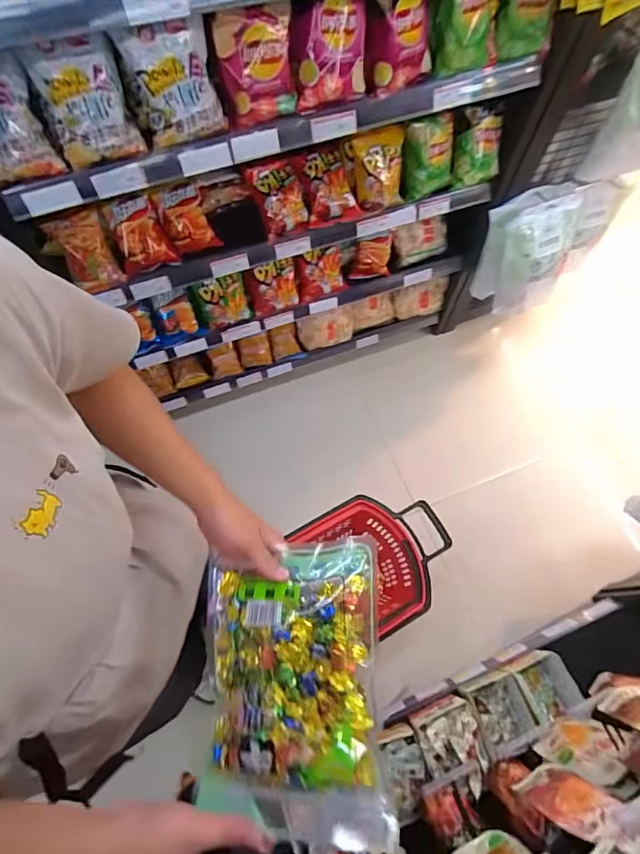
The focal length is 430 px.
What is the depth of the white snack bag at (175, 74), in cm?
80.1
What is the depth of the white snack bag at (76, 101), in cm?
79.9
